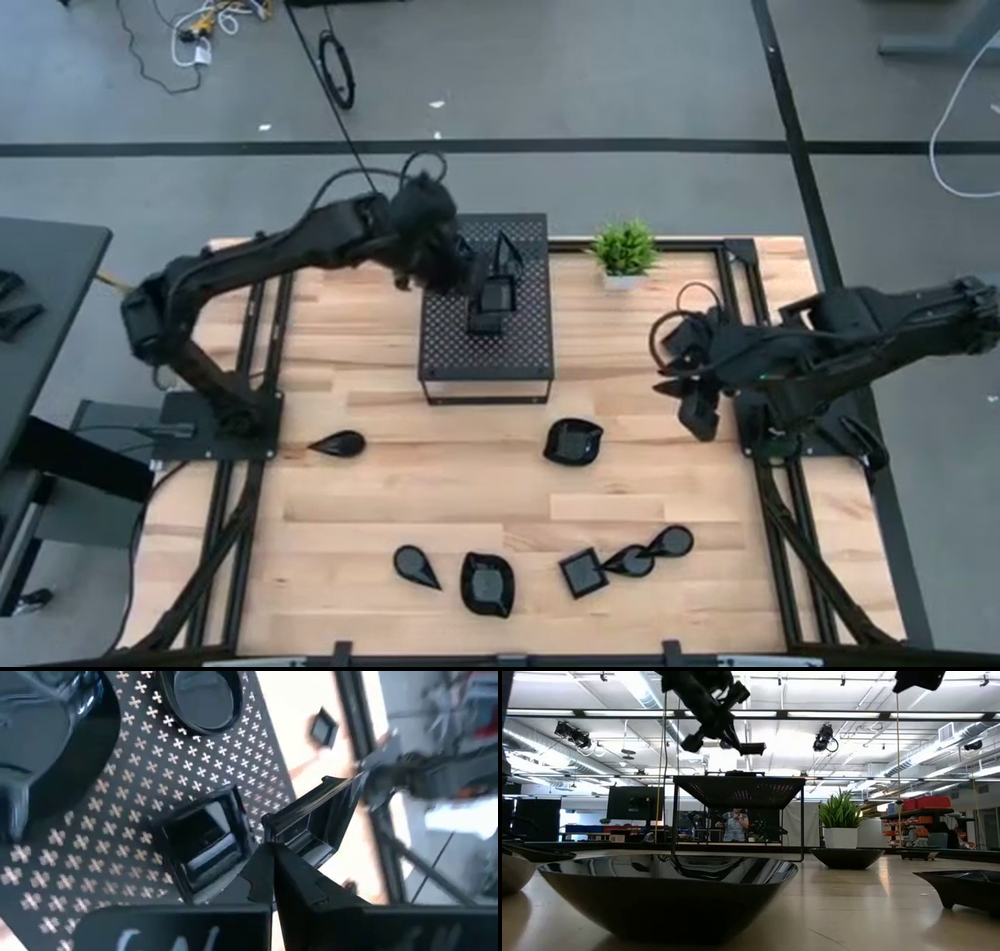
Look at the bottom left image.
> depth from camera for the surface at column 448, row 707
293.3 cm.
> depth from camera for the surface at column 259, row 779
21.9 cm.
> depth from camera for the surface at column 442, row 883
55.7 cm.
> depth from camera for the surface at column 193, row 798
18.2 cm.
> depth from camera for the surface at column 249, row 875
7.4 cm.
> depth from camera for the surface at column 298, row 940
6.9 cm.
> Check whether the distance from the camera to the surface at column 248, row 877 exceeds 3.9 cm.
Yes.
